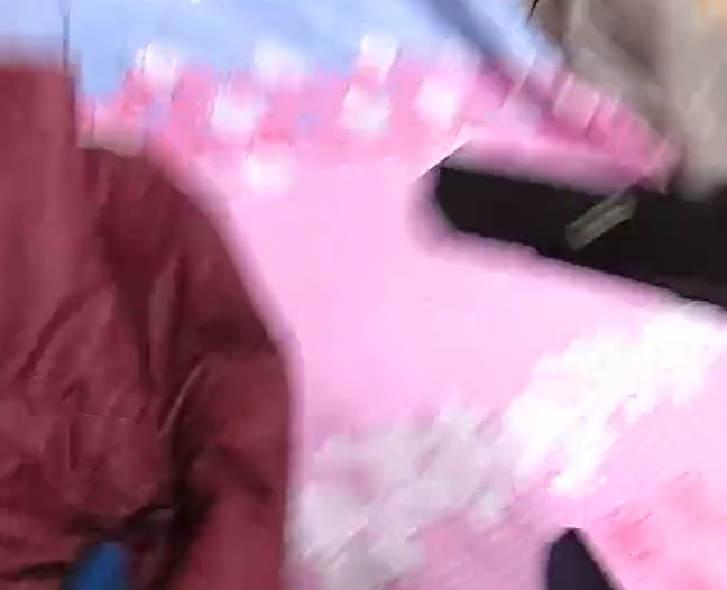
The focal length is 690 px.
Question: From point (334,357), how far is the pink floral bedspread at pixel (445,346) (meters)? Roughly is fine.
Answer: 0.06 metres

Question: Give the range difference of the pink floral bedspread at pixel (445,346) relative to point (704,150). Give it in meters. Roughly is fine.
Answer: -0.34 metres

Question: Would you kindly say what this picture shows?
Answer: It is a blurry close-up of a shiny maroon garment and a dark strap-like object on pink fabric with white patches.

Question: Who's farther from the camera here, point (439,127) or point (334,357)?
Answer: Point (439,127)

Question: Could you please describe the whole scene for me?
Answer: A pink cloth with whitish patches fills much of the view, with a light blue area along the top and a greyish-brown area in the upper right corner. A wrinkled, shiny maroon garment is on the left, and a long black object with a small pale bar on it reaches in from the right. Two pointed tips, one blue and one dark, show at the bottom edge, and the image is blurred.

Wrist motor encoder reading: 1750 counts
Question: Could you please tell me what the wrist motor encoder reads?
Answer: The wrist motor encoder reads 1750 counts.

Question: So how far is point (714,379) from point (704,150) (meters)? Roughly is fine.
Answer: 0.37 metres

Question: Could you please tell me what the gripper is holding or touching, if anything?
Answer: The gripper doesn't appear to be holding anything, though it's unclear whether its blue tip is touching the maroon fabric.

